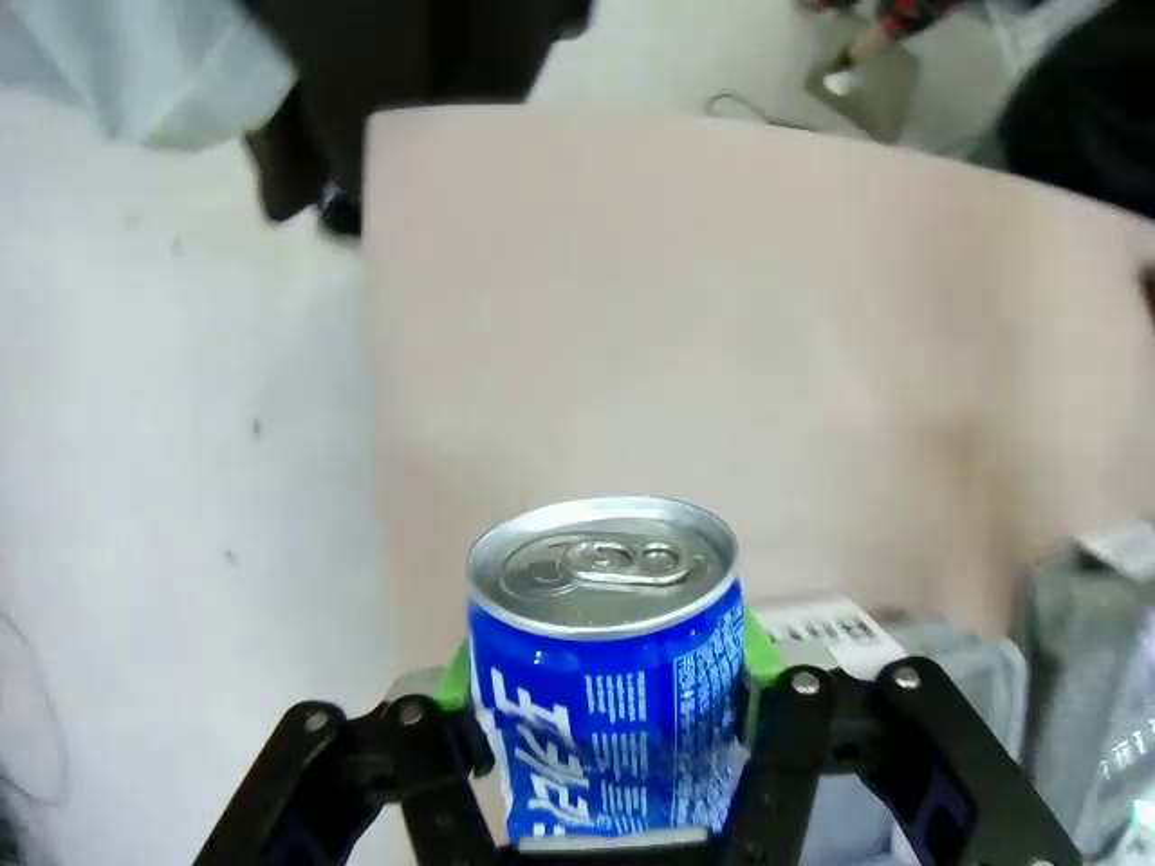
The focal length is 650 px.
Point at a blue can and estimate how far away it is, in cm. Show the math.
Pixel: (607, 599)
Opposite edges: (473, 671), (740, 662)
Apparent size = √((740 - 473)² + (671 - 662)²) = 267 px
Physical size ≈ 4.8 cm
Depth = focal length × physical size / apparent size = 650 × 4.8 / 267 = 11.7 cm
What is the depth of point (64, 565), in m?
1.030
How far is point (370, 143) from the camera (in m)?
0.320
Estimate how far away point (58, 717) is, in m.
1.012
